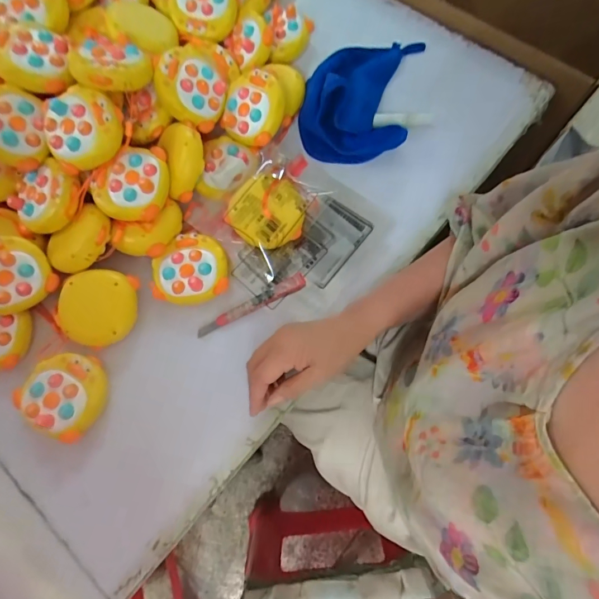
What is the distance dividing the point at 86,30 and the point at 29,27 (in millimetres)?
61

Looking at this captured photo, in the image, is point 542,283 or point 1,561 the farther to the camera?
point 1,561

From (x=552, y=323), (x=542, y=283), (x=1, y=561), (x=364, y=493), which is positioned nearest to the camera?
(x=552, y=323)

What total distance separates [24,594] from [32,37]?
0.584m

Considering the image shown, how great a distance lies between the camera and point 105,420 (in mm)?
437

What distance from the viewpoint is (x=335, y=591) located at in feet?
1.835

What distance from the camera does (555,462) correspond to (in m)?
0.227

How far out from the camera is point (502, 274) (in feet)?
1.006

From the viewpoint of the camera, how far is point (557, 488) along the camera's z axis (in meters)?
0.224

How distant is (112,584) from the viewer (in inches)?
15.29

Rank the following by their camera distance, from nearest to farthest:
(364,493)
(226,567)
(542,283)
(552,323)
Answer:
(552,323)
(542,283)
(364,493)
(226,567)

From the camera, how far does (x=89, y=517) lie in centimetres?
41.0

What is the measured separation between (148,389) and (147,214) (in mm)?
197

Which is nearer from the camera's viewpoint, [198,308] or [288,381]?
[288,381]

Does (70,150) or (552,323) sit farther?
(70,150)

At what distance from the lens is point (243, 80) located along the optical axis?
50.2cm

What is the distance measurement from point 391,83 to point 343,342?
0.375 metres

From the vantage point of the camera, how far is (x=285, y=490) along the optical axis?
3.475ft

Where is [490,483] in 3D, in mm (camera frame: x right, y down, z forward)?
(124, 119, 259)

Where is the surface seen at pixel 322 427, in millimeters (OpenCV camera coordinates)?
(30, 163, 508)

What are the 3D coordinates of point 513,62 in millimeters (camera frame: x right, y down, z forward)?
(288, -320, 538)

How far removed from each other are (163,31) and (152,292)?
0.352m

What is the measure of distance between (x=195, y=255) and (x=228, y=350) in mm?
116
